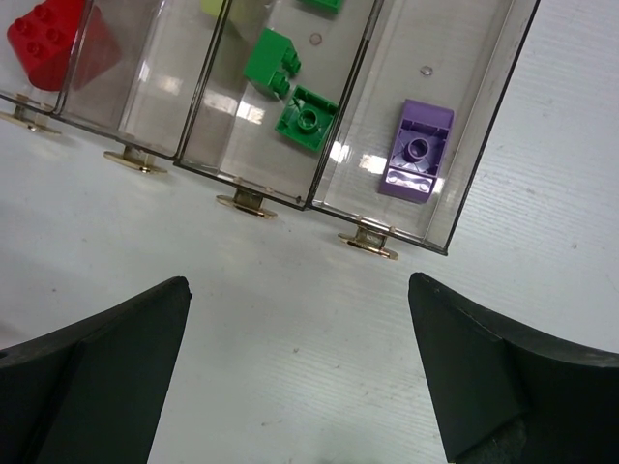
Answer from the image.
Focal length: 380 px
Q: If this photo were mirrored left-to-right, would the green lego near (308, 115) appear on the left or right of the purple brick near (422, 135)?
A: right
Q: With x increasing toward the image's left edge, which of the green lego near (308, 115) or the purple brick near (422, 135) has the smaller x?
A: the purple brick
